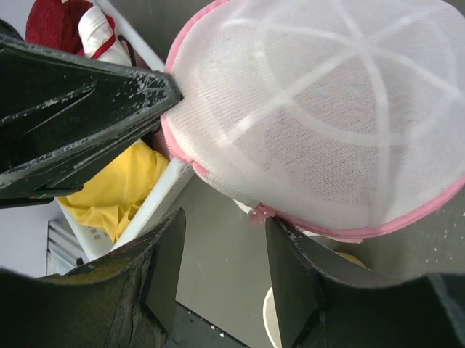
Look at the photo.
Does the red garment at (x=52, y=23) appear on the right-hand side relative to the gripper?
No.
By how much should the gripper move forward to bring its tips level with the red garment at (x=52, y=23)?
About 230 millimetres.
